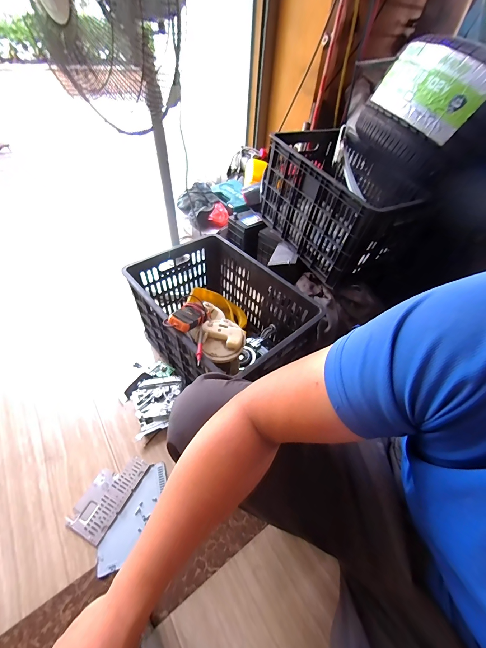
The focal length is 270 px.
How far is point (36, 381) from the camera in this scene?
87.1cm

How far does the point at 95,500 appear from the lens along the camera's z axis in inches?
24.45

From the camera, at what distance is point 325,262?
876 mm

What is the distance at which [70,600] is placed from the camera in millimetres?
519

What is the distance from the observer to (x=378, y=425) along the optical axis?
0.23 metres

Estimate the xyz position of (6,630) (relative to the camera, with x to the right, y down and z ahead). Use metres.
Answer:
(-0.435, 0.566, 0.493)

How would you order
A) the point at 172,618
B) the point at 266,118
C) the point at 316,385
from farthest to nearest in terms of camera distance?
the point at 266,118 → the point at 172,618 → the point at 316,385

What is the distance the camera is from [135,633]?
25.6 centimetres

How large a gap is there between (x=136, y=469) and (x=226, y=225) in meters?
1.03

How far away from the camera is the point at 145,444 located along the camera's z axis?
0.72 metres

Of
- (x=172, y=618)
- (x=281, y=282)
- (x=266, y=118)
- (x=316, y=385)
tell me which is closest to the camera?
(x=316, y=385)

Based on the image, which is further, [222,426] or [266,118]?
[266,118]

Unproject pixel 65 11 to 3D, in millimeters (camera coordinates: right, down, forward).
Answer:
(-344, -605, 517)

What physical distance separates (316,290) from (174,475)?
0.72 m

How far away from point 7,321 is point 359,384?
1.23m

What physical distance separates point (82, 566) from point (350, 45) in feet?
6.46

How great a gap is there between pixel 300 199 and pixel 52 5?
0.68m

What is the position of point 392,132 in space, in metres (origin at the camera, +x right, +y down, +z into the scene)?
(0.403, -0.517, 0.722)

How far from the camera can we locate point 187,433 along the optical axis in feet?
1.26

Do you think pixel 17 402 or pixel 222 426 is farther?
pixel 17 402

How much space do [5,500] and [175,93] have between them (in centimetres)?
97.5

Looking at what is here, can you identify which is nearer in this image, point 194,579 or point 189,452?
point 189,452

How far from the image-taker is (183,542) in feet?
0.91
